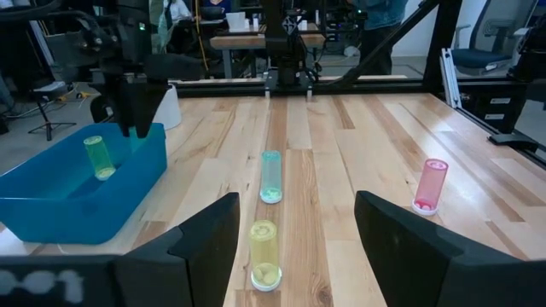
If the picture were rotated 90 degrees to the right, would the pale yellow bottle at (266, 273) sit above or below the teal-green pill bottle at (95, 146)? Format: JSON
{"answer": "below"}

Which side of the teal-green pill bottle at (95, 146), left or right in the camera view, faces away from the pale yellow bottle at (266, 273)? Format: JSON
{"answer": "left"}

